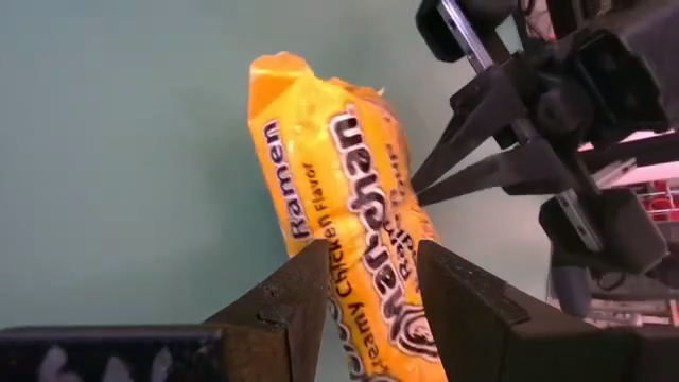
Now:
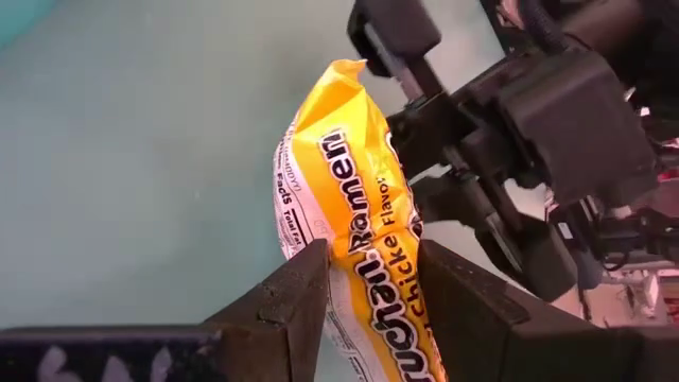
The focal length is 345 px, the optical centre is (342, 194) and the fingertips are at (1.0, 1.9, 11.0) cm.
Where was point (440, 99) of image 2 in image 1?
[516, 59]
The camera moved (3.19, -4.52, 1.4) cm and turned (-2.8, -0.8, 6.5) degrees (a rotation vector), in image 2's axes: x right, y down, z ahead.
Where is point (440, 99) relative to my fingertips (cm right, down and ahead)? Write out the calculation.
Match in image 1: (516, 59)
Lens distortion: small
Corrected for the turn = (516, 59) rotated by (2.8, 0.8, -6.5) degrees = (508, 18)
Shift in y = 18 - 99 = -81 px
Pixels from centre = 18 - 194 = -176 px
Depth = (focal length * move down - pixels from centre * move ahead) / shift = (345 * (-4.52) - (-176) * 1.4) / (-81) = (-1559.4 - (-246.4)) / (-81) = -1313 / (-81) = 16.2 cm
Right of the camera = (x - centre x) * depth / focal length = (440 - 342) * 16.2 / 345 = 4.6 cm
Down from the camera = (y - centre y) * depth / focal length = (99 - 194) * 16.2 / 345 = -4.5 cm
Offset = (right, down, depth) - fingertips = (4.6, -4.5, 16.2) - (1.0, 1.9, 11.0) = (3.6, -6.4, 5.2) cm
Would the fingertips close on that exact spot? no
